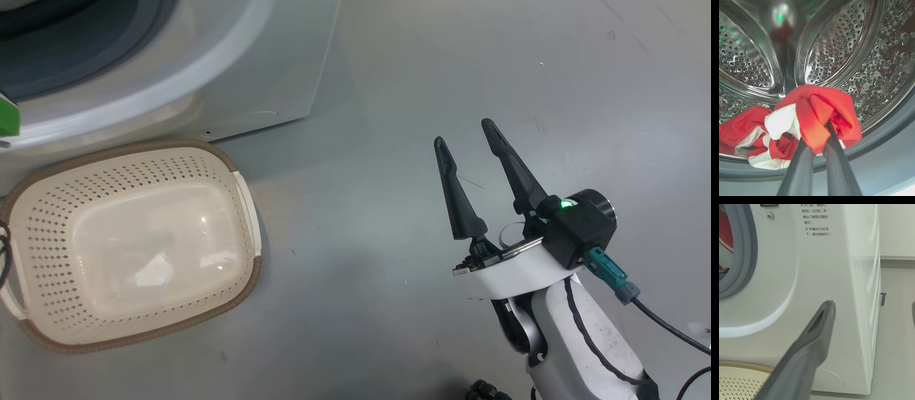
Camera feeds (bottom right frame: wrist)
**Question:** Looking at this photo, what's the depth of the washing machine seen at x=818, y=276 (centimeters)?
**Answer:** approx. 25.5 cm

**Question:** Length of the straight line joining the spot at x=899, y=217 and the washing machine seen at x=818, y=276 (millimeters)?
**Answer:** approx. 591 mm

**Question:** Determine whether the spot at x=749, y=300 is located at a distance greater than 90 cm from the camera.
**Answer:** no

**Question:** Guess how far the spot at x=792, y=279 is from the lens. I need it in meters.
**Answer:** approx. 0.287 m

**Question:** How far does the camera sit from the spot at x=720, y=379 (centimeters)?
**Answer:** approx. 48.9 cm

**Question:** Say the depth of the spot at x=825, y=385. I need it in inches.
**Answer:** approx. 17.4 in

